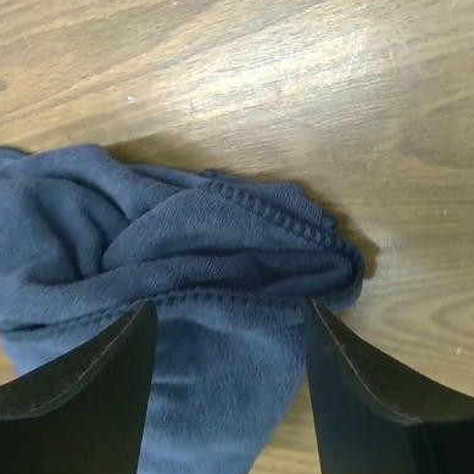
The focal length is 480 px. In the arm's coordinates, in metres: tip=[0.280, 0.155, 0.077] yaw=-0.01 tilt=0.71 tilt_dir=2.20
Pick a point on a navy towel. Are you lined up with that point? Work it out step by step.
Navy towel: pixel (45, 244)
Going straight down, the gripper lands at: (289, 263)
Gap right in the picture ≈ -0.109 m
Gap up in the picture ≈ 0.001 m
Picture right, in the arm's axes = (cos(yaw), sin(yaw)) = (cos(-0.01), sin(-0.01)) = (1.000, -0.010)
Picture up, in the arm's axes = (-sin(yaw), cos(yaw)) = (0.010, 1.000)
Move = gap right × picture right + gap up × picture up = -0.109 × (1.000, -0.010) + 0.001 × (0.010, 1.000) = (-0.109, 0.002) m
Target = tip + move = (0.280, 0.155) + (-0.109, 0.002) = (0.171, 0.157) m
Distance to move = √((-0.109)² + 0.002²) = 0.109 m
Lined up (within 0.02 m)? 0.109 ≥ 0.02, so no
